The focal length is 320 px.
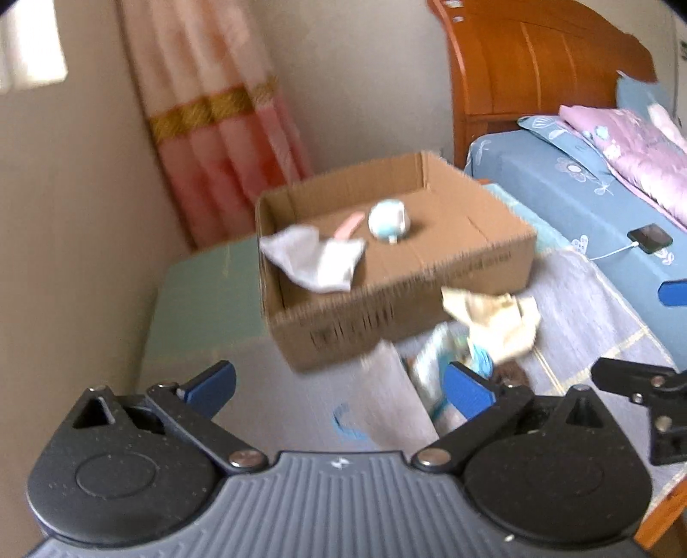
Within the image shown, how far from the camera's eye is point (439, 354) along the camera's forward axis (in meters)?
0.23

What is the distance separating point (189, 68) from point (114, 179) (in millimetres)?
304

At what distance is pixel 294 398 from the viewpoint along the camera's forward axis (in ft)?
0.89

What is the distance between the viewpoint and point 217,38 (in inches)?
18.77

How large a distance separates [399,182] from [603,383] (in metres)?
0.41

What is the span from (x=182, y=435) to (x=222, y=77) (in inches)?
27.39

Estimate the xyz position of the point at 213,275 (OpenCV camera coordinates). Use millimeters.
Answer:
(-176, -20, 421)

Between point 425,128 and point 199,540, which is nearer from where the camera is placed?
point 199,540

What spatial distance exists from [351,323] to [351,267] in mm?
91

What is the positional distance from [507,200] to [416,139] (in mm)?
821

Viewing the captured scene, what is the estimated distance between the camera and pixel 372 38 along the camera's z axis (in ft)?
2.77

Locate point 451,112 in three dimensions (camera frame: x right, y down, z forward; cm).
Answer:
(44.3, -70.6, 107.7)

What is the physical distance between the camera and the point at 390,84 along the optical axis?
969 millimetres

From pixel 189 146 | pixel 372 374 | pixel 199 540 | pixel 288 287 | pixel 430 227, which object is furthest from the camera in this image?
pixel 189 146

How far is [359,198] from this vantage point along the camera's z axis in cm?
46.0

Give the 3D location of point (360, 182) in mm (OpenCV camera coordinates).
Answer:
(29, -155, 444)

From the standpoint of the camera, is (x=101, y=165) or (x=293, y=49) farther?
(x=293, y=49)

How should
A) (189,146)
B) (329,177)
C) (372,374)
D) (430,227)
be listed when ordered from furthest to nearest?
(189,146) → (329,177) → (430,227) → (372,374)

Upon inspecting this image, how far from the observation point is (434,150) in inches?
46.59

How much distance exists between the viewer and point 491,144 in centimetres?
89.5

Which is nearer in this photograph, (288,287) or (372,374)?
(372,374)

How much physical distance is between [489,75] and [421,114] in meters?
0.32

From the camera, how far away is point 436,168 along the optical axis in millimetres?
415
